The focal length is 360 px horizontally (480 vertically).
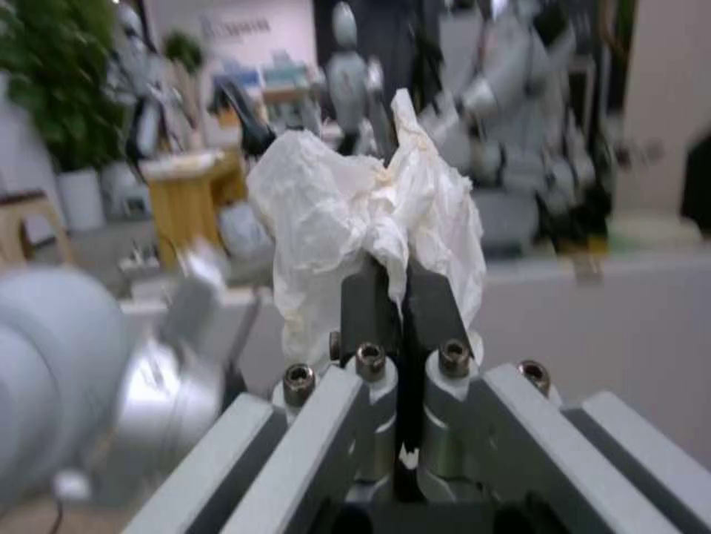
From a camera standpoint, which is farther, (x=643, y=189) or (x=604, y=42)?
(x=604, y=42)

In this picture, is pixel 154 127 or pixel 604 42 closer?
pixel 604 42

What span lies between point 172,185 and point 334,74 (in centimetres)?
113.3

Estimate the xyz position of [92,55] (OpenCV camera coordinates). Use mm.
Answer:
(-2241, -1354, 3052)

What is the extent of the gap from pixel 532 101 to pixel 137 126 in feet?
11.123

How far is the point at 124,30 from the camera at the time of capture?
125.95 inches

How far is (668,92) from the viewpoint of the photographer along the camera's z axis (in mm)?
1420

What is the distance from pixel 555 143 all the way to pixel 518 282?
0.596 m

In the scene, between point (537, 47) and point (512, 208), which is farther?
point (512, 208)

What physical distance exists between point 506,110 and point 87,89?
3.481 metres

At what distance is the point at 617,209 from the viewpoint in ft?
5.659

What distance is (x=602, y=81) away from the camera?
6.764 feet

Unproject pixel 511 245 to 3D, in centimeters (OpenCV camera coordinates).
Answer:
(48.4, -5.2, 113.2)

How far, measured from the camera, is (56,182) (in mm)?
2974

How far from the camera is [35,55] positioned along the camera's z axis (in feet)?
8.971

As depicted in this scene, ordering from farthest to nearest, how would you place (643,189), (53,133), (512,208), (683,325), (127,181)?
1. (127,181)
2. (53,133)
3. (643,189)
4. (512,208)
5. (683,325)

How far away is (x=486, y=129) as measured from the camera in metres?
0.965

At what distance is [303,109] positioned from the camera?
99.50 inches

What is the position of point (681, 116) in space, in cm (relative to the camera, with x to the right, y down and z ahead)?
(123.7, -43.2, 137.7)

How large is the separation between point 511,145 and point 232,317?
0.813 metres

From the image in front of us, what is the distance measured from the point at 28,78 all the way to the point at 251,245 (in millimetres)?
2105

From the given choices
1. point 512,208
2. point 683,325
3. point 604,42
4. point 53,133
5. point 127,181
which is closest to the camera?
point 683,325

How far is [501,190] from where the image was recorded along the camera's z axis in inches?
43.00
